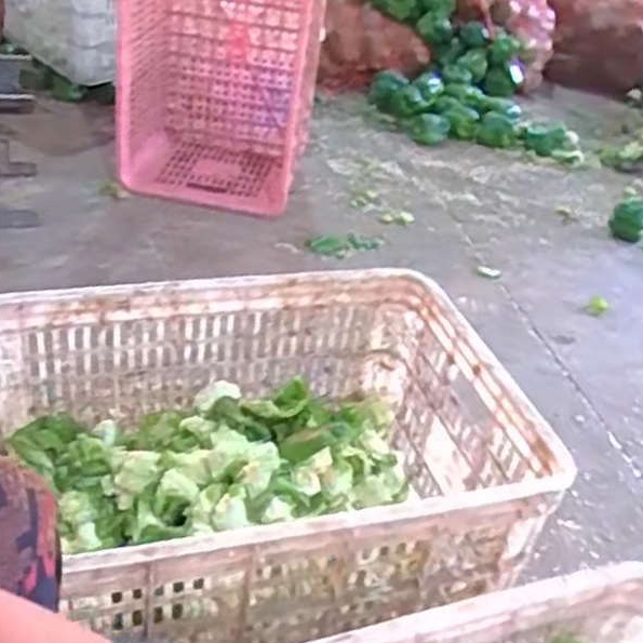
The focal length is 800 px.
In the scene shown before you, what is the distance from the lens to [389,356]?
3.356 ft

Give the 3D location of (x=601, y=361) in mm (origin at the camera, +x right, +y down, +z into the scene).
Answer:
(466, 67, 1387)

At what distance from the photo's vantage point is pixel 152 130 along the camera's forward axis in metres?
1.739

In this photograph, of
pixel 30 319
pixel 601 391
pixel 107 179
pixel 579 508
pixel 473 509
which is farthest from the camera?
pixel 107 179

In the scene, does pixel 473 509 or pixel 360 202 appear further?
pixel 360 202

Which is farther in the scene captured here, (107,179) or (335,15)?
(335,15)

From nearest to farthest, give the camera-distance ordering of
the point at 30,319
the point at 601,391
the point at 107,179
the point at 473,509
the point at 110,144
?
the point at 473,509, the point at 30,319, the point at 601,391, the point at 107,179, the point at 110,144

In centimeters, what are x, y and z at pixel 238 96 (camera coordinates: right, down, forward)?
(-18.4, -49.5, 176.4)

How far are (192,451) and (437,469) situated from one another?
0.923 ft

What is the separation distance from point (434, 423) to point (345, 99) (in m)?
1.483

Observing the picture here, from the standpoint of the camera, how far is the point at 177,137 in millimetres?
1806

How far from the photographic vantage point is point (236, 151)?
183.0 centimetres

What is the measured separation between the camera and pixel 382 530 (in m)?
0.668

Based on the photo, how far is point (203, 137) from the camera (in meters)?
1.832

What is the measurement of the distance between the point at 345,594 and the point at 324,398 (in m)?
0.326

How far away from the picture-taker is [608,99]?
253.1 cm

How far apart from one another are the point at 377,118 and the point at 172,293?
1420 mm

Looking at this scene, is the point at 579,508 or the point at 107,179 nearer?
the point at 579,508

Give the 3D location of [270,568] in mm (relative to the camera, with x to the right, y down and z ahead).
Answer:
(-42, 202, 657)

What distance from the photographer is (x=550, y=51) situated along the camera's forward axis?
2440 mm

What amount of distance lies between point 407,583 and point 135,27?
115.4cm

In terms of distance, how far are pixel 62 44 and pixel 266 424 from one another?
1.286m

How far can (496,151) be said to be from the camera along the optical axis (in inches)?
80.62
